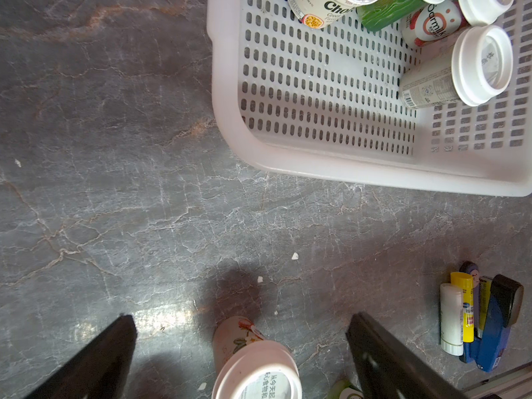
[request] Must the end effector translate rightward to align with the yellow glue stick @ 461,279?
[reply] Yes.
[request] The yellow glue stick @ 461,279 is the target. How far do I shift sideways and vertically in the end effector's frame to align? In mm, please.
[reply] Right 334 millimetres, down 169 millimetres.
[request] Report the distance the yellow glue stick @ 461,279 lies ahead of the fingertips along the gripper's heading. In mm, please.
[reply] 189 millimetres.
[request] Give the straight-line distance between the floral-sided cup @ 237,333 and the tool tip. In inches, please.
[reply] 5.2 inches.
